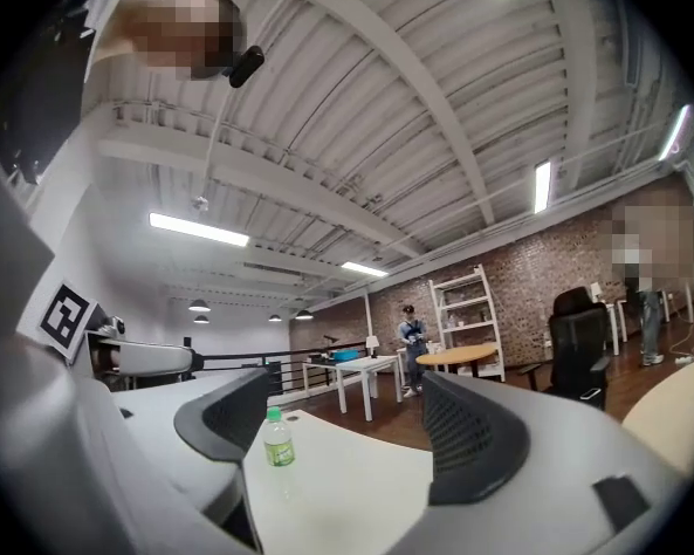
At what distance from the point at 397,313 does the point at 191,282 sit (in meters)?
5.57

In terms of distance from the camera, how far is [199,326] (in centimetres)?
504.5

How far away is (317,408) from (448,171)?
4.21 metres

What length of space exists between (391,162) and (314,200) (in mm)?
1060

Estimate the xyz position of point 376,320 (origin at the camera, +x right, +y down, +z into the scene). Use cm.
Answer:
(86.9, 126.6, 512.0)

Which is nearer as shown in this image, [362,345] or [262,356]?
[262,356]

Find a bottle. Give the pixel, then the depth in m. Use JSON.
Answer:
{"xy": [277, 438], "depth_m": 0.264}

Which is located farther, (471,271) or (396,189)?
(471,271)

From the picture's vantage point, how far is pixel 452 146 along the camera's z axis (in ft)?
4.93

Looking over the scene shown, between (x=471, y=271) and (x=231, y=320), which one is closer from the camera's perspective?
(x=471, y=271)

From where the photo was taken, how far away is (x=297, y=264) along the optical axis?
3936mm

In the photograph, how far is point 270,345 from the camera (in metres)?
6.27

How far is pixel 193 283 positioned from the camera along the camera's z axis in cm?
381.6

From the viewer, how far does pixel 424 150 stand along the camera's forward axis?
1771 mm

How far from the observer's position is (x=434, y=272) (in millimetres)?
4078

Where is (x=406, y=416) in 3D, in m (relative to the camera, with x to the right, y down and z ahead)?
(0.811, 1.859, 1.941)

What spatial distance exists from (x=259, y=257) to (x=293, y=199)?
1.90 m

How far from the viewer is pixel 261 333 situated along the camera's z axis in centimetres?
638.8
